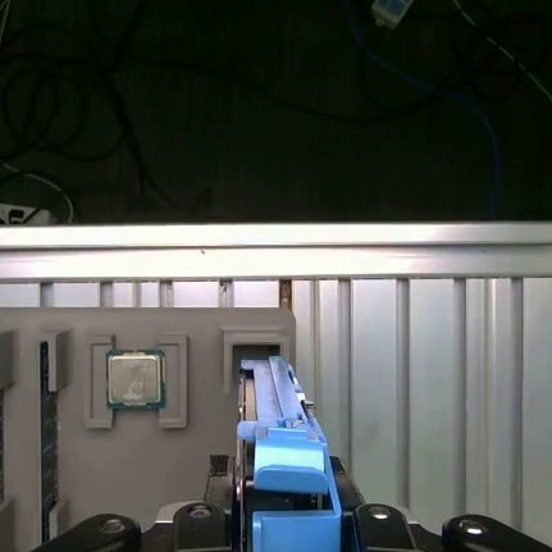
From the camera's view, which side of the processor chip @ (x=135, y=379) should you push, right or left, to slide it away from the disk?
Right

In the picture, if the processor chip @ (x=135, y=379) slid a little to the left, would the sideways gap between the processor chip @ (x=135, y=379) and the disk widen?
Yes

